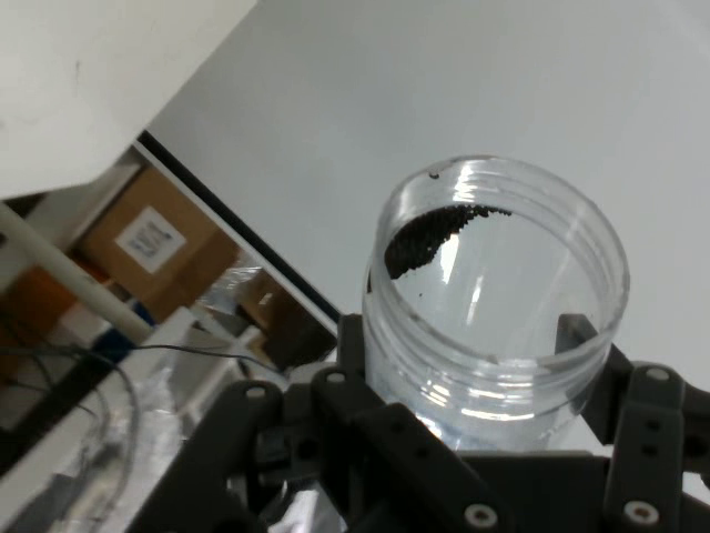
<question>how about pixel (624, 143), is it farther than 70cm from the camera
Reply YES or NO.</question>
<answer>YES</answer>
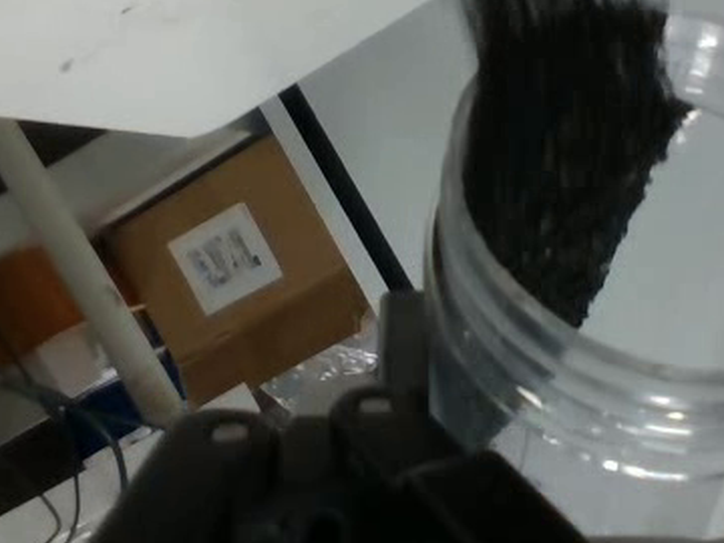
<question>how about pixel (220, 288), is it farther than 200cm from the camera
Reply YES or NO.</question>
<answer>NO</answer>
